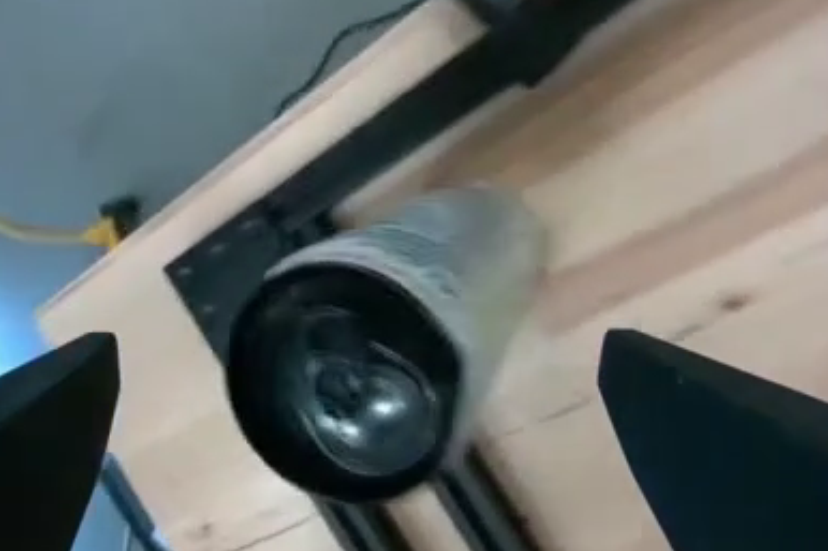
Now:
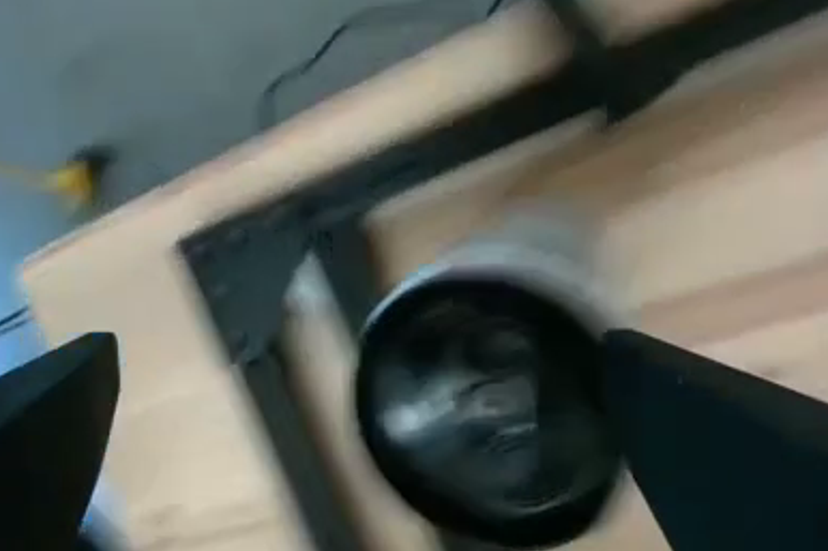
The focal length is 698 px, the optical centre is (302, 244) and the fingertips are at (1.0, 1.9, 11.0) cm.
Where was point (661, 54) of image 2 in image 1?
[566, 13]
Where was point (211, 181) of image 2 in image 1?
[195, 203]
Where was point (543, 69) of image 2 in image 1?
[463, 45]
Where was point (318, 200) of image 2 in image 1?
[284, 204]
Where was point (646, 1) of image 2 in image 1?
out of view
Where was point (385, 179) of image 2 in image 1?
[342, 174]
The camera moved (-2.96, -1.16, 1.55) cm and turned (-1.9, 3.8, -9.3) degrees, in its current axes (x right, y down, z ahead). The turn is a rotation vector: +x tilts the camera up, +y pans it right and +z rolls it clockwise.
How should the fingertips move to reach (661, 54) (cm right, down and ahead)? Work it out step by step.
Match in image 1: (566, 13)
Lens distortion: small
Corrected for the turn = (566, 13) rotated by (1.9, -3.8, 9.3) degrees = (552, 35)
Shift in x = 552 − 661 = -109 px
Pixels from centre = 552 − 302 = 250 px
Depth = (focal length × move right − pixels from centre × move ahead) ÷ shift = (698 × (-2.96) − 250 × 1.55) ÷ (-109) = (-2066.08 − 387.5) ÷ (-109) = -2453.58 ÷ (-109) = 22.5 cm
Right of the camera ≈ 11.7 cm
Down from the camera ≈ -6.2 cm
From the fingertips = (right, down, depth) − fingertips = (11.7, -6.2, 22.5) − (1.0, 1.9, 11.0) = (10.7, -8.1, 11.5) cm
Between the fingers? no
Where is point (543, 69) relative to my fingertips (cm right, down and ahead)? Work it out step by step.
Match in image 1: (463, 45)
Lens distortion: small
Corrected for the turn = (463, 45) rotated by (1.9, -3.8, 9.3) degrees = (448, 48)
Shift in x = 448 − 543 = -95 px
Pixels from centre = 448 − 302 = 146 px
Depth = (focal length × move right − pixels from centre × move ahead) ÷ shift = (698 × (-2.96) − 146 × 1.55) ÷ (-95) = (-2066.08 − 226.3) ÷ (-95) = -2292.38 ÷ (-95) = 24.1 cm
Right of the camera = (x − centre x) × depth ÷ focal length = (543 − 302) × 24.1 ÷ 698 = 8.3 cm
Down from the camera = (y − centre y) × depth ÷ focal length = (69 − 244) × 24.1 ÷ 698 = -6.0 cm
From the fingertips = (right, down, depth) − fingertips = (8.3, -6.0, 24.1) − (1.0, 1.9, 11.0) = (7.3, -7.9, 13.1) cm
Between the fingers? no
